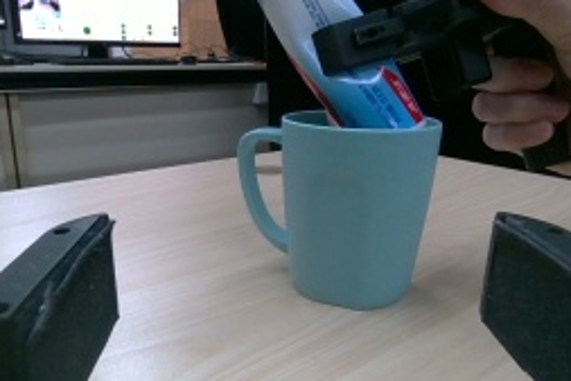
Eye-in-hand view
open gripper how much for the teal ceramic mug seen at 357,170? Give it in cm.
10.9 centimetres
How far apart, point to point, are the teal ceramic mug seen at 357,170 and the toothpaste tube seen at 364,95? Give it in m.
0.044 metres
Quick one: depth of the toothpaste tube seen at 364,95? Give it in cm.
25.7 centimetres
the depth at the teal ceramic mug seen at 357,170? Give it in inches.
9.5 inches
